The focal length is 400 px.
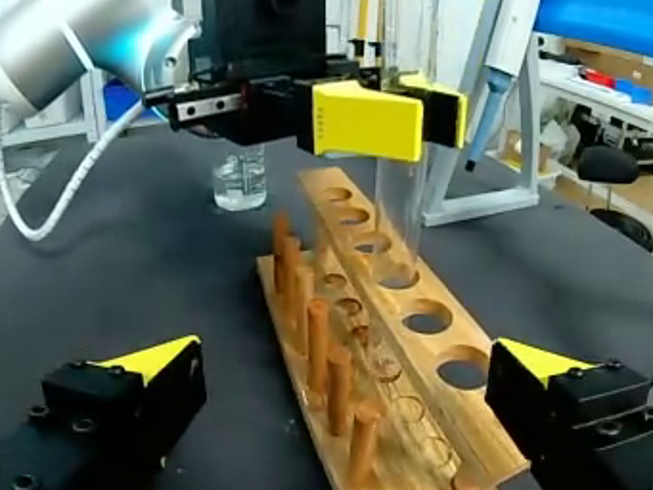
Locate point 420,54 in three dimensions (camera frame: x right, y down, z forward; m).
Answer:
(0.034, -0.069, 0.133)

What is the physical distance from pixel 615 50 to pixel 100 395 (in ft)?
11.687

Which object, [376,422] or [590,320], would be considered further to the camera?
[590,320]

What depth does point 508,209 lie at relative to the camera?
425mm

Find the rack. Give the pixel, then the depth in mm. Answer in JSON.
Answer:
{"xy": [370, 366], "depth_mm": 229}

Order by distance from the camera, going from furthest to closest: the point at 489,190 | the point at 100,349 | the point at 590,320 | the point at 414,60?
the point at 489,190 > the point at 590,320 > the point at 100,349 > the point at 414,60

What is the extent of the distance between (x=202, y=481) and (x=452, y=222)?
331 millimetres

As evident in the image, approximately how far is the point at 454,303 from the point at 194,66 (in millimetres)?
202

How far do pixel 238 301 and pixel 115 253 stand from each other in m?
0.144

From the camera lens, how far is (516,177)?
50.8cm

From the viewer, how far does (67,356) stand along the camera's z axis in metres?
0.234

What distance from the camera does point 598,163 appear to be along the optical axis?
123.0 centimetres

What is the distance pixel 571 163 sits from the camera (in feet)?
8.722

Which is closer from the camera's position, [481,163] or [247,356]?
[247,356]

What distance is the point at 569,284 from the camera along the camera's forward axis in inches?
12.17

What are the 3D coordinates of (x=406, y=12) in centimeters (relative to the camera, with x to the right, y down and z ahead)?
(2.8, -8.3, 12.5)

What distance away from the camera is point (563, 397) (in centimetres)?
6.5

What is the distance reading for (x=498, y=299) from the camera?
0.978 feet

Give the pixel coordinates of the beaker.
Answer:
(240,180)
